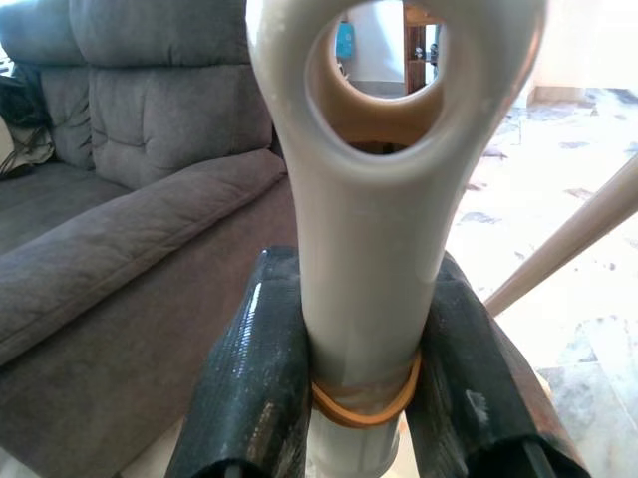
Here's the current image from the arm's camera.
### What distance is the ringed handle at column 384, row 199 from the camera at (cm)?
Depth: 7 centimeters.

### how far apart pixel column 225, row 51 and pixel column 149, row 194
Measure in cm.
The distance is about 32 centimeters.

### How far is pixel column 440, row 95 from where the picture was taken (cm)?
7 centimeters.

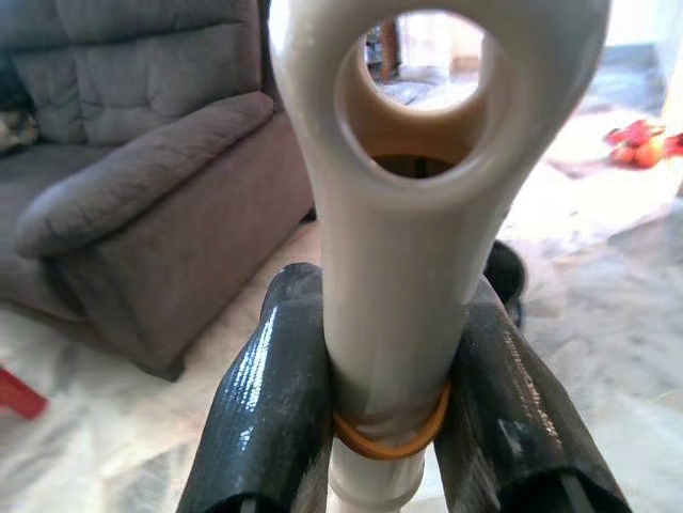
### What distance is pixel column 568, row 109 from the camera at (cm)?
Depth: 7 centimeters.

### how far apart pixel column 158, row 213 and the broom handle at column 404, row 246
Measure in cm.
The distance is about 94 centimeters.

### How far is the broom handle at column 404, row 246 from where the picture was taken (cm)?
6 centimeters.

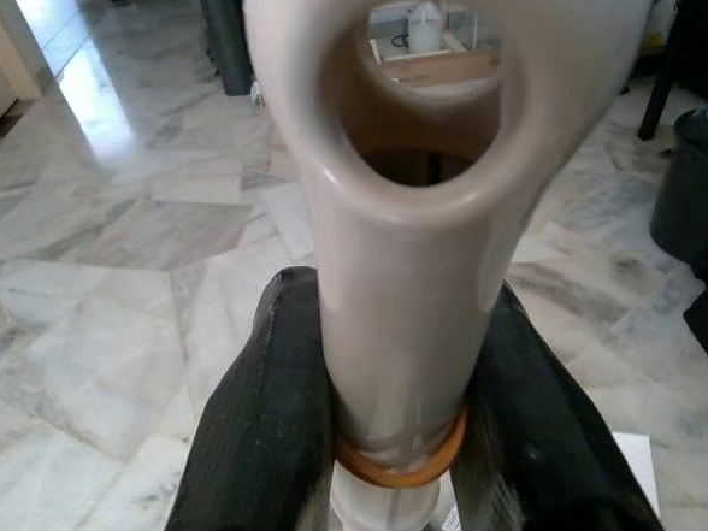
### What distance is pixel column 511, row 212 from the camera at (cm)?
Depth: 7 centimeters.

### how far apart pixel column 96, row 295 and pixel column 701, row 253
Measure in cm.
The distance is about 137 centimeters.

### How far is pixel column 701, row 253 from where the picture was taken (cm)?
104 centimeters.

